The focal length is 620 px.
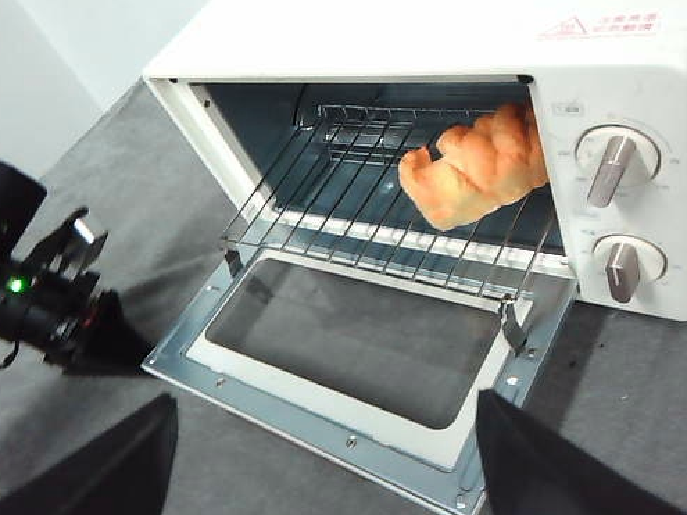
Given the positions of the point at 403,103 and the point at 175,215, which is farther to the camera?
the point at 175,215

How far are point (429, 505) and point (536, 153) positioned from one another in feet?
0.697

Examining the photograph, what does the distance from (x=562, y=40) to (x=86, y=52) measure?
127.1 cm

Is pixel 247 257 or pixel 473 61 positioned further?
pixel 247 257

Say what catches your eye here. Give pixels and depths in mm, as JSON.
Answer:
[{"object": "oven", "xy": [423, 2], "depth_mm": 352}]

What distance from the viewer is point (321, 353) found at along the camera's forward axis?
0.487 m

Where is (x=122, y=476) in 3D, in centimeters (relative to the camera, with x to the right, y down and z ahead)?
(-3.4, 3.3, 9.4)

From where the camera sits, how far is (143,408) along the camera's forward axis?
0.111 metres

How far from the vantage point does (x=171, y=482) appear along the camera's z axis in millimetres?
460

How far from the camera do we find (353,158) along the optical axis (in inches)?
22.38

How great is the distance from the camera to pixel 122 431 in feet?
0.334

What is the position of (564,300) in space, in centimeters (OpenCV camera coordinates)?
(13.4, 2.6, 38.7)

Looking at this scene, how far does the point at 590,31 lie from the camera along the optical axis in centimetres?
27.6

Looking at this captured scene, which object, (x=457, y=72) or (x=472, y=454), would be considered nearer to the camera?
(x=457, y=72)

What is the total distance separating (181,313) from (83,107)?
1068 millimetres

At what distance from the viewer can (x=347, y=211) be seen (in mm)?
519

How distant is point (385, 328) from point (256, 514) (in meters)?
0.160

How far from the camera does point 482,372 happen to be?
394 mm
